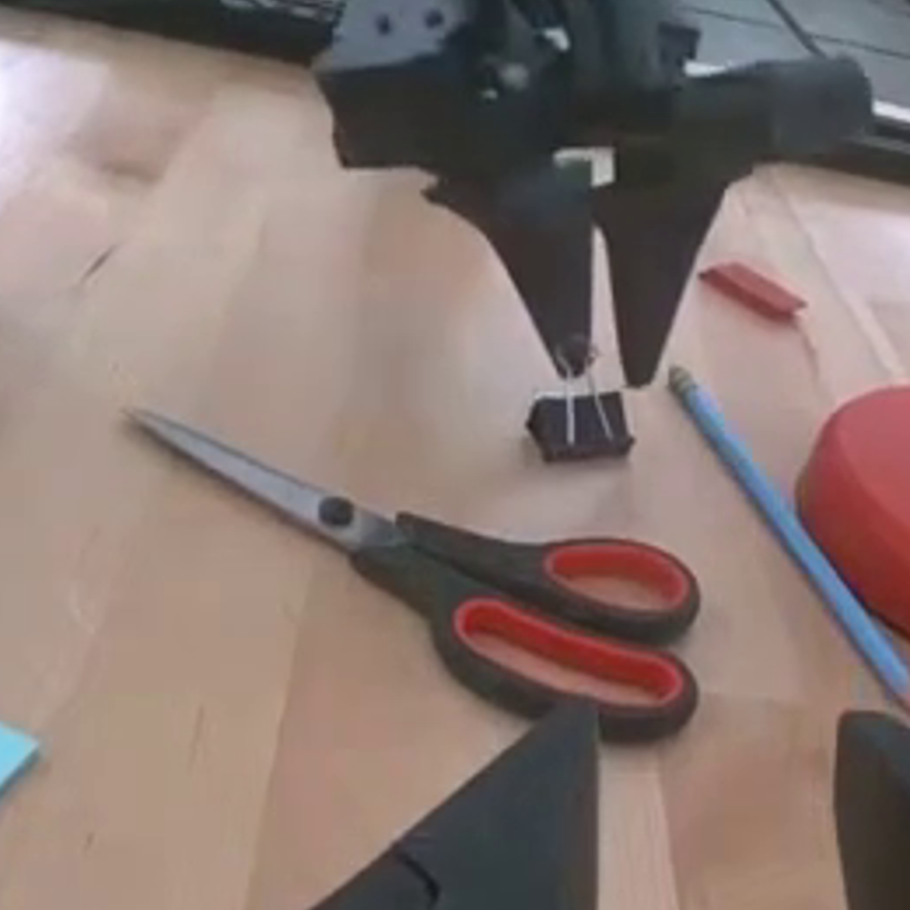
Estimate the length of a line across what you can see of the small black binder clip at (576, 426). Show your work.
Physical size ≈ 3.6 cm
Edges: (526, 430), (628, 422)
Apparent size = √((628 - 526)² + (430 - 422)²) = 102 px
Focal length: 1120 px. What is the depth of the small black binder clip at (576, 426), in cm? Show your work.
Distance from the camera = focal length · physical size / apparent size = 1120 · 3.6 / 102 = 39.5 cm
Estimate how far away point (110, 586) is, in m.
0.29
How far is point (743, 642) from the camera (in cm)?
32.6
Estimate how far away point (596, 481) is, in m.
0.38
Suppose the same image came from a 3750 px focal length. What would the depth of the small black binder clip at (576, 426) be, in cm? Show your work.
Distance from the camera = focal length · physical size / apparent size = 3750 · 3.6 / 102 = 132.4 cm
